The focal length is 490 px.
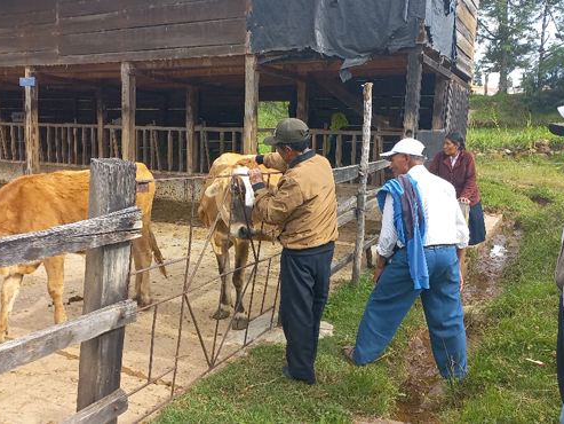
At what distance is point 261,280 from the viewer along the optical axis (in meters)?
6.30

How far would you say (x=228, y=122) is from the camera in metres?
13.4

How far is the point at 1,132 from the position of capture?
12908mm

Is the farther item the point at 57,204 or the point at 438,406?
the point at 57,204

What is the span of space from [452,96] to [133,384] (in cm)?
930

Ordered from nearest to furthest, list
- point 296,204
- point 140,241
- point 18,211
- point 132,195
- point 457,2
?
1. point 132,195
2. point 296,204
3. point 18,211
4. point 140,241
5. point 457,2

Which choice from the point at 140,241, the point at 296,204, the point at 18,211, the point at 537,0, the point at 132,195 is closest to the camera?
the point at 132,195

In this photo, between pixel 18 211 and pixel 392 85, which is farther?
pixel 392 85

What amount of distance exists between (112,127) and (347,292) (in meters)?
7.81

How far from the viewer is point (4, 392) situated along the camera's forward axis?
3.41 meters

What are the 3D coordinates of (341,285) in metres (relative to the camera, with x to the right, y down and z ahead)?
(0.69, 0.87, 5.83)

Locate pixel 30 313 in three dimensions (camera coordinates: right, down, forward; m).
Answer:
(-2.58, 1.04, 4.91)

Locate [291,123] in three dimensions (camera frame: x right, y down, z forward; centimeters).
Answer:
(6, -60, 335)

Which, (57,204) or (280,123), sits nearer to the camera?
(280,123)

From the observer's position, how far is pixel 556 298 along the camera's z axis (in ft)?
16.6

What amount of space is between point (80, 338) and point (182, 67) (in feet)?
26.9

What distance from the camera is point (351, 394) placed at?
346cm

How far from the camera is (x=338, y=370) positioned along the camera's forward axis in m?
3.71

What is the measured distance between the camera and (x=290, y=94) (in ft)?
40.7

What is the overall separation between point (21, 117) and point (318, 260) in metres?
15.0

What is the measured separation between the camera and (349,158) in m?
11.7

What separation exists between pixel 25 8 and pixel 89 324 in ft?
35.7

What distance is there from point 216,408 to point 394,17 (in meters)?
6.45
